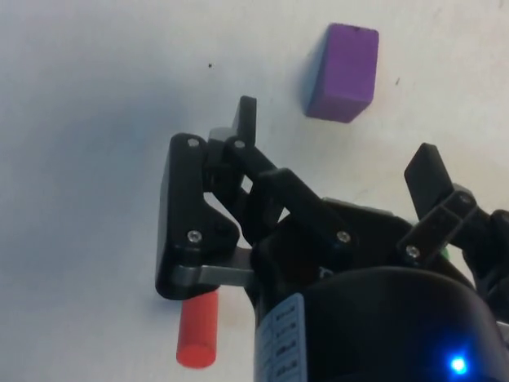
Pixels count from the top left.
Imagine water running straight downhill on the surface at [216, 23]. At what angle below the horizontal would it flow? 0 deg
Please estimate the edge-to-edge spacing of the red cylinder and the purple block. 167 mm
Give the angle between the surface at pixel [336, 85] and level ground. 41 deg
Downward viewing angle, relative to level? 55 deg
